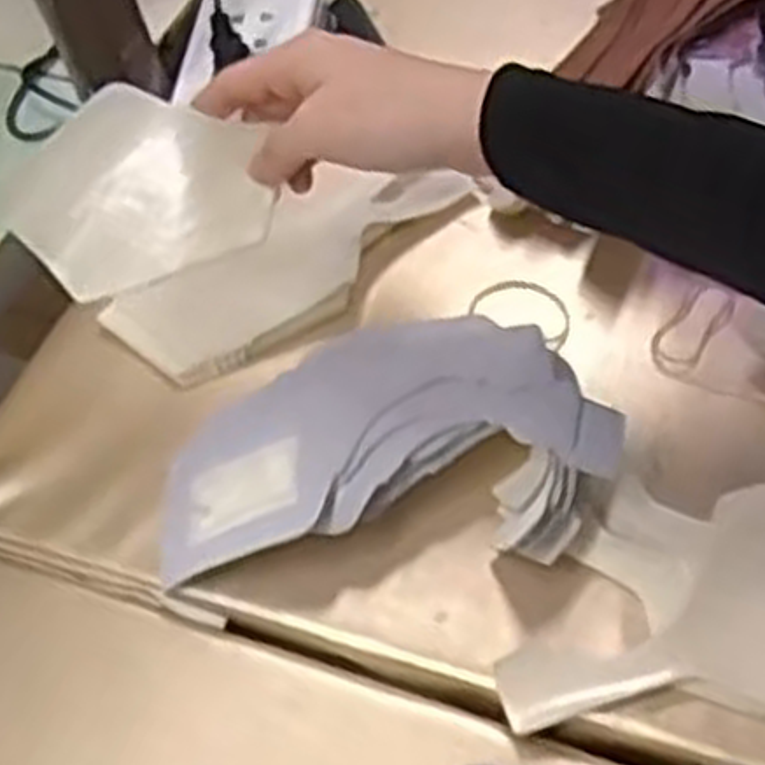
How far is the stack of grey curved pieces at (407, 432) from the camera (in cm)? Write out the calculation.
Edges: (159, 537), (623, 417)
Physical span ~ 20.7 cm
Apparent span = sqrt((623 - 159)**2 + (537 - 417)**2) = 479 px
Focal length ~ 1350 px
Depth = focal length * physical span / apparent span = 1350 * 20.7 / 479 = 58.3 cm
